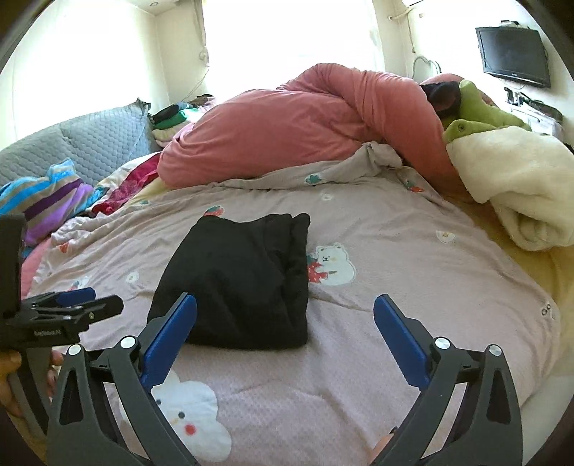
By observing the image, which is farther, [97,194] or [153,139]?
[153,139]

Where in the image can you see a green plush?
(474, 111)

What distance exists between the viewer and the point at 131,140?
1292 millimetres

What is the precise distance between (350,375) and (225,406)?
0.122 metres

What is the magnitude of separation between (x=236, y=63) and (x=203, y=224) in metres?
2.714

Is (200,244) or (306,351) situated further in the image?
(200,244)

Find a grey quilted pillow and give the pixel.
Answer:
(90,143)

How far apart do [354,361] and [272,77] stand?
114.45 inches

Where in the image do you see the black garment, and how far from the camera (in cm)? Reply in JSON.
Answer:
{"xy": [244, 280], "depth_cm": 24.5}

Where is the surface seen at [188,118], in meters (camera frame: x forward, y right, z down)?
(1.643, -0.867, -1.051)

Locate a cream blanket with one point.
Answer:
(513, 186)

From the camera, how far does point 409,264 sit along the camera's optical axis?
10.86 inches

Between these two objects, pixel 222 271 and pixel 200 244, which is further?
pixel 200 244

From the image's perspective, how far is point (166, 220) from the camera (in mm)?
528

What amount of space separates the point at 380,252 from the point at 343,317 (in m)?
0.130

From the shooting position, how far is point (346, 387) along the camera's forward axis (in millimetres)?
160

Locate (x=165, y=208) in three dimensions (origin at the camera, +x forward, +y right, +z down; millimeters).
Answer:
(558, -342, -77)

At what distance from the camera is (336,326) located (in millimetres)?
223

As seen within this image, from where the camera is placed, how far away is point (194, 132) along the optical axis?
1.998 ft

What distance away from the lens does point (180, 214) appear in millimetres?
545

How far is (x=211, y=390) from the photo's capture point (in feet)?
0.567
